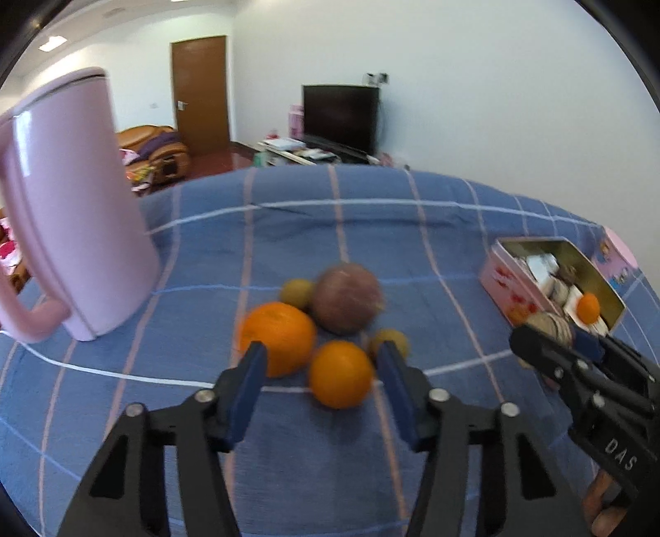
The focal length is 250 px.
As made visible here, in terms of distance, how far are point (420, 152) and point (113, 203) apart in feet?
4.862

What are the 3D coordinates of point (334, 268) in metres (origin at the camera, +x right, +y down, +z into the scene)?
(0.008, -0.009, 0.168)

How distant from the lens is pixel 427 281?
0.223 m

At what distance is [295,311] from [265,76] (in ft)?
10.341

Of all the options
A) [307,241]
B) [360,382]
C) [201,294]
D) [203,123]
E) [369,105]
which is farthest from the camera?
[203,123]

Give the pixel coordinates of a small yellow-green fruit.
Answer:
(399, 340)

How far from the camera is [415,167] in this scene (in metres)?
1.315

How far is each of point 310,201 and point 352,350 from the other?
0.163 m

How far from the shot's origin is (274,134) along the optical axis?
2.058 m

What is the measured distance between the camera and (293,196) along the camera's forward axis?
246 millimetres

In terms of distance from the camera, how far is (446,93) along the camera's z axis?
36.06 inches

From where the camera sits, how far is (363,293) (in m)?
0.158

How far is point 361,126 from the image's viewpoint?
133.1cm

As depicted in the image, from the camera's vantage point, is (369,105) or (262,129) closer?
(369,105)

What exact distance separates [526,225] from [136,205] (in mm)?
475

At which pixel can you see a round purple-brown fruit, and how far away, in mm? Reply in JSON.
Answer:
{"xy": [347, 298], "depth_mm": 155}

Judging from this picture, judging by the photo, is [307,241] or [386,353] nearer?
[386,353]

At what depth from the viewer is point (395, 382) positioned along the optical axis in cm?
8.8

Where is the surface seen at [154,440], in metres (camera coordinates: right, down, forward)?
(-0.055, 0.052, 0.056)
